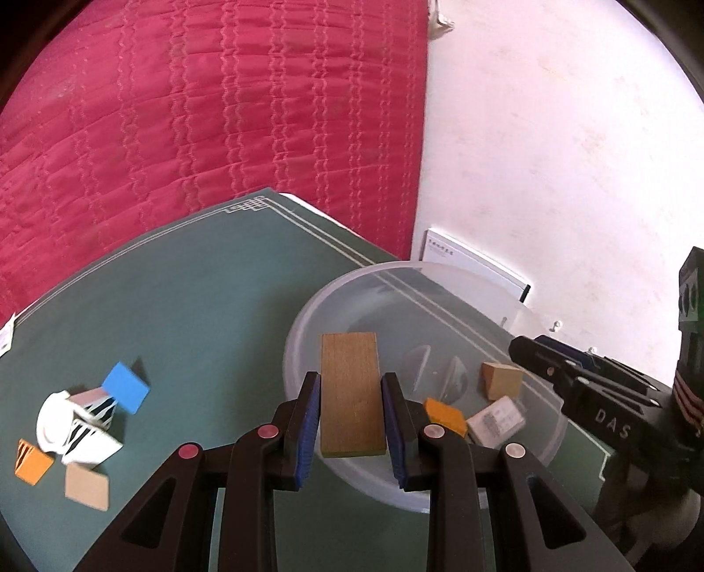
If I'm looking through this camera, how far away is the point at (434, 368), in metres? roughly 0.214 metres
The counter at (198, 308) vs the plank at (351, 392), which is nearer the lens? the plank
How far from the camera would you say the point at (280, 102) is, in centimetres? roughly 41.9 centimetres
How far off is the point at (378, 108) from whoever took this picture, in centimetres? roughly 55.3 centimetres
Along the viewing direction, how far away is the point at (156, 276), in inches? roughly 11.7 inches
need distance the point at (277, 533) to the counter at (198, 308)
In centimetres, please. roughly 22.9 centimetres
